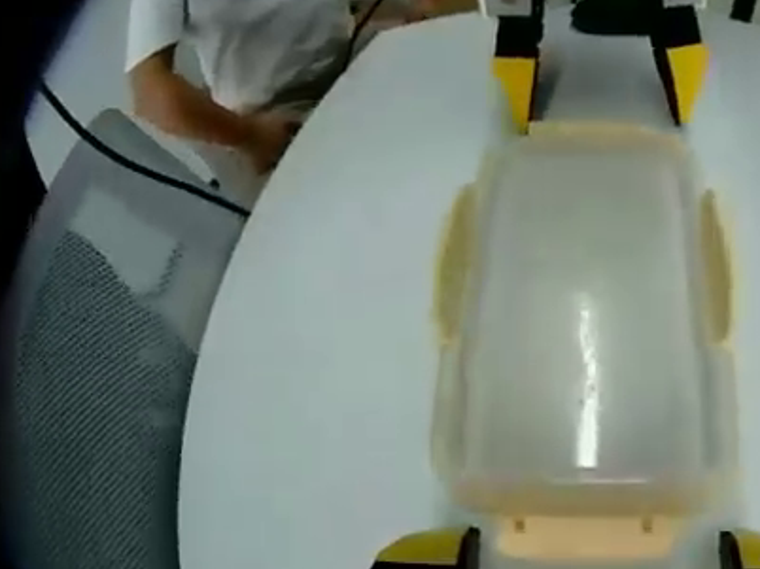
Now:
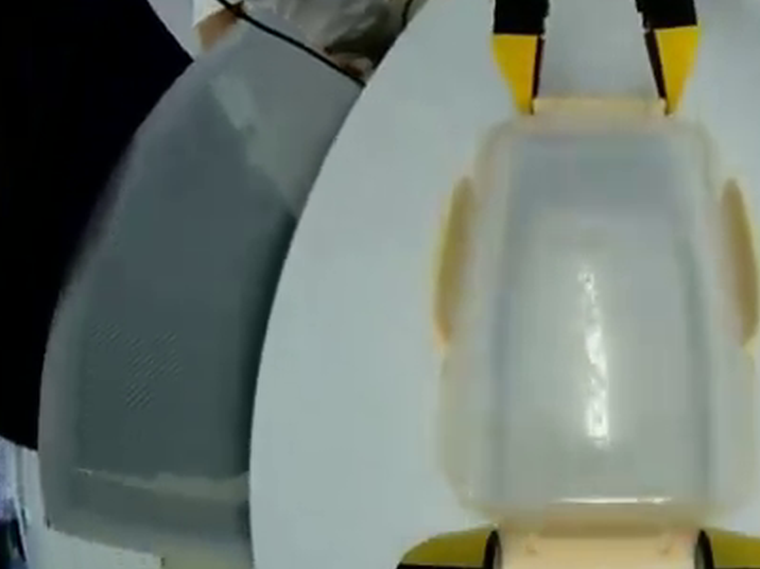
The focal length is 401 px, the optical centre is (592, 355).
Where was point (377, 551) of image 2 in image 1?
out of view
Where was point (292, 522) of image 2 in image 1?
out of view
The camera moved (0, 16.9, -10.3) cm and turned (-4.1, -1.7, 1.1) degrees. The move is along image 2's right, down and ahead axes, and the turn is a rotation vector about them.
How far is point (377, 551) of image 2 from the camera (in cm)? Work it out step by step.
Same point in image 1: out of view, so can't triangulate
Estimated depth ≈ 17.3 cm
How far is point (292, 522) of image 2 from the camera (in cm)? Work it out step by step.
Same point in image 1: out of view, so can't triangulate
Estimated depth ≈ 17.6 cm
